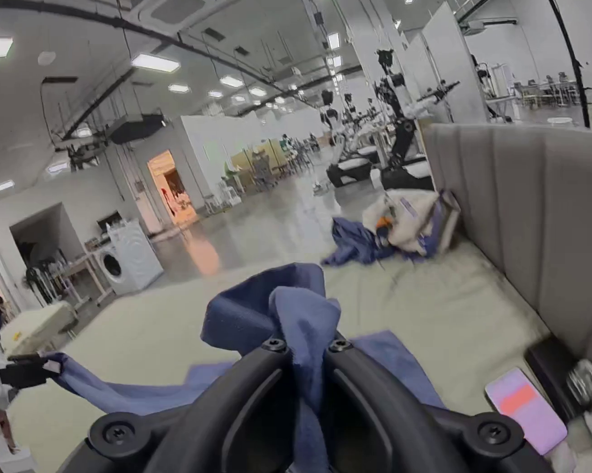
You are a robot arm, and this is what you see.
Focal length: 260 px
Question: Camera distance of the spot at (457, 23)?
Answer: The depth is 1.43 metres.

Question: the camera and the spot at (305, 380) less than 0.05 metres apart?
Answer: no

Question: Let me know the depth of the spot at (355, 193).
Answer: Around 3.47 metres.

